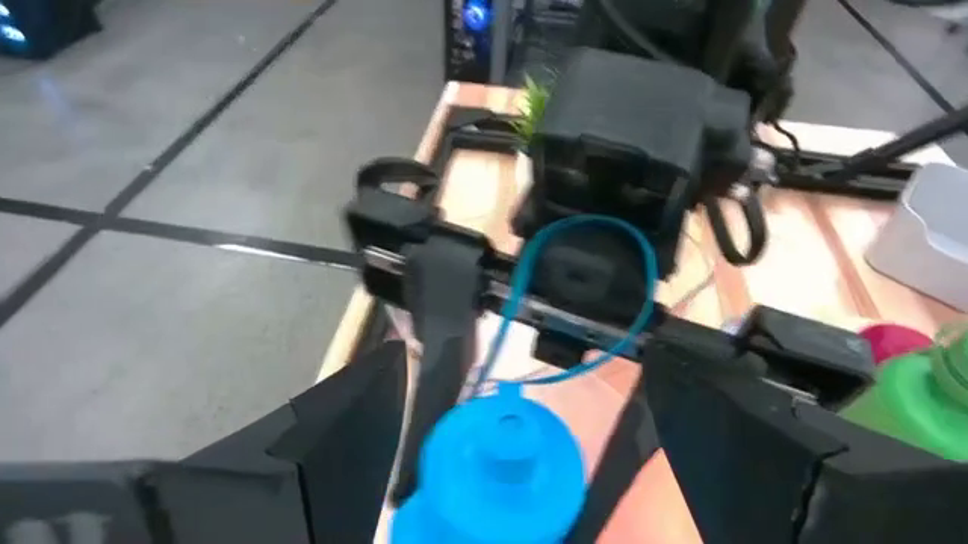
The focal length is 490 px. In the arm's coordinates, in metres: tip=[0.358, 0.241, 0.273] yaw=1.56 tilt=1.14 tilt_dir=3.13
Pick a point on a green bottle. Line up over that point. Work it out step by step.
Green bottle: pixel (912, 407)
Where the gripper would land: (527, 423)
Gap right in the picture: about 0.241 m
Gap up in the picture: about 0.086 m
Picture right, in the arm's axes = (cos(yaw), sin(yaw)) = (cos(1.56), sin(1.56)) = (0.011, 1.000)
Picture up, in the arm's axes = (-sin(yaw), cos(yaw)) = (-1.000, 0.011)
Move = gap right * picture right + gap up * picture up = 0.241 * (0.011, 1.000) + 0.086 * (-1.000, 0.011) = (-0.083, 0.242) m
Target = tip + move = (0.358, 0.241) + (-0.083, 0.242) = (0.275, 0.483) m
Length of the move = sqrt((-0.083)^2 + 0.242^2) = 0.256 m
Lined up to begin with (within 0.02 m)? 0.256 >= 0.02, so no
